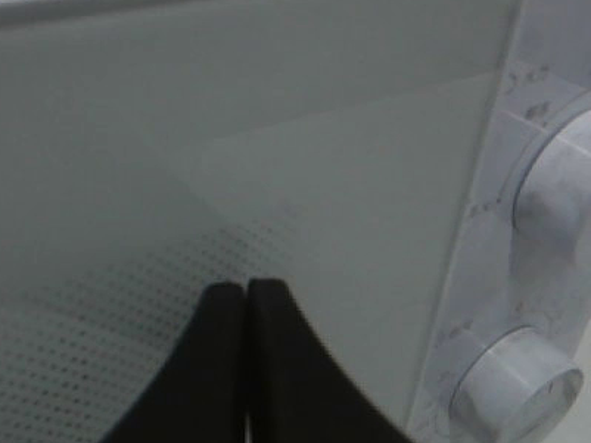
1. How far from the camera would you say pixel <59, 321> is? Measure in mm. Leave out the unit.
108
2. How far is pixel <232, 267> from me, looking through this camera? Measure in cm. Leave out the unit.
12.3
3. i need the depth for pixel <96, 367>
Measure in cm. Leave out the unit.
11.7
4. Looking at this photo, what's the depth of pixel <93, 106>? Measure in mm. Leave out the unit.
92
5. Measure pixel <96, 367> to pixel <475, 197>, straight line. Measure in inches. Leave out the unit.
3.9
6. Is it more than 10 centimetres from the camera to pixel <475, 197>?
Yes.
